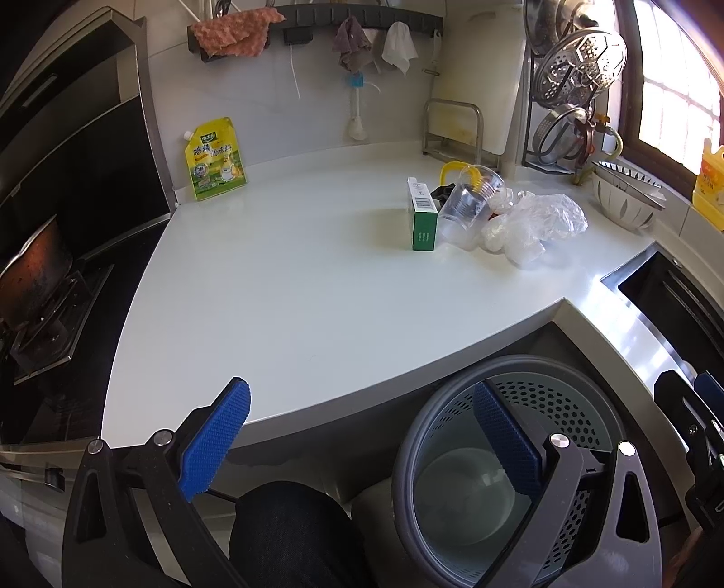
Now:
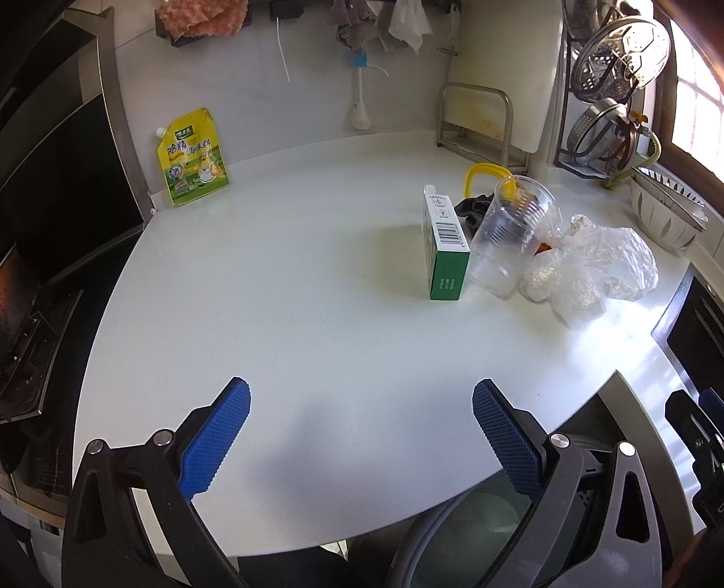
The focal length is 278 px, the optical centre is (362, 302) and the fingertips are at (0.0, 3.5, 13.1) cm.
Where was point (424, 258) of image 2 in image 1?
[408, 227]
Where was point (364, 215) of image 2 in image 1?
[362, 203]
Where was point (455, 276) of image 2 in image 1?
[429, 230]
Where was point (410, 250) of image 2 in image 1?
[398, 223]
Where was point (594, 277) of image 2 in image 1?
[533, 227]
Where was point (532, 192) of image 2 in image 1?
[485, 176]
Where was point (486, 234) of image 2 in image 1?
[451, 205]
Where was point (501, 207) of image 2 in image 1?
[464, 188]
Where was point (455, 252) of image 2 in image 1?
[427, 212]
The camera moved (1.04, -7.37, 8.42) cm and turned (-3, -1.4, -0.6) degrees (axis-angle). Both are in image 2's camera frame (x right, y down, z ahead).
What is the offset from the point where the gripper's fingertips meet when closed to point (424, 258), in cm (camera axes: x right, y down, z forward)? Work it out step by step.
Same point in image 1: (408, 227)
Lens distortion: small
Corrected for the turn = (408, 227) rotated by (3, 1.4, 0.6) degrees = (417, 211)
Parallax in y = 211 - 258 = -47 px
Pixels from centre = 211 - 302 = -91 px
Depth = (focal length × move down - pixels from centre × move ahead) / parallax = (278 × (-7.37) - (-91) × 8.42) / (-47) = (-2048.86 - (-766.22)) / (-47) = -1282.64 / (-47) = 27.3 cm
Right of the camera ≈ 6.3 cm
Down from the camera ≈ -4.4 cm
Offset = (right, down, depth) - fingertips = (6.3, -4.4, 27.3) - (0.0, 3.5, 13.1) = (6.3, -7.9, 14.2) cm
If I closed now, would that point be between the fingertips? no
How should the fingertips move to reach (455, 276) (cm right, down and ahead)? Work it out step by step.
Same point in image 1: (429, 230)
Lens distortion: too large to triangulate
Depth ≈ 20.5 cm
Right of the camera ≈ 7.2 cm
Down from the camera ≈ -2.1 cm
Offset = (right, down, depth) - fingertips = (7.2, -2.1, 20.5) - (0.0, 3.5, 13.1) = (7.2, -5.6, 7.4) cm
If I closed now, would that point be between the fingertips? no
